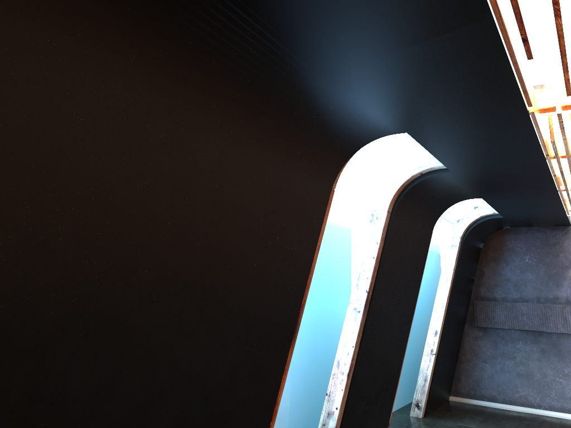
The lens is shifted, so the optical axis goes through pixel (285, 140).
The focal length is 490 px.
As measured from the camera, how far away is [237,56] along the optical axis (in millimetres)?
2571

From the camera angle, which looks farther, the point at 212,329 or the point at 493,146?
the point at 493,146

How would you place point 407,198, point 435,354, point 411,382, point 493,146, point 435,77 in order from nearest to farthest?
point 435,77, point 493,146, point 407,198, point 435,354, point 411,382

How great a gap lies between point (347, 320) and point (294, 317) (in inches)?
57.5

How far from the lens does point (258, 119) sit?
3036mm

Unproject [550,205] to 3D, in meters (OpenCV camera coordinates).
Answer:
(3.54, 0.87, 6.54)

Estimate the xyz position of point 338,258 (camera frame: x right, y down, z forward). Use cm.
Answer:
(73, 163, 672)

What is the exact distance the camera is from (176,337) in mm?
2793

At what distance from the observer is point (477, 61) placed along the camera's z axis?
262 cm

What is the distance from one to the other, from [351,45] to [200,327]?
188 centimetres

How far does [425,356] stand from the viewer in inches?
302

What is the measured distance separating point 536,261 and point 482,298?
117 cm

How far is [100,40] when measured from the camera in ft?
6.86

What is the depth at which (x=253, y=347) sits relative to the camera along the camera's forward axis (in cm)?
345

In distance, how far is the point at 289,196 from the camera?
140 inches

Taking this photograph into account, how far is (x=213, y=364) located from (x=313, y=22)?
7.25 ft

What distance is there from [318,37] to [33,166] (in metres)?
1.43

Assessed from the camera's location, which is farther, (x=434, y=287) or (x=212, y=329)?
(x=434, y=287)

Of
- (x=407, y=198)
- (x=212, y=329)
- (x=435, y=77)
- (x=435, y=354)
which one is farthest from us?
(x=435, y=354)

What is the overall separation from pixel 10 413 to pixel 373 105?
2556 mm

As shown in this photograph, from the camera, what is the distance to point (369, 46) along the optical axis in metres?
2.52

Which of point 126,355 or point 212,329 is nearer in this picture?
point 126,355

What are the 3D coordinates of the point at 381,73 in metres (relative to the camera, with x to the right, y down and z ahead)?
(0.56, -0.39, 2.83)
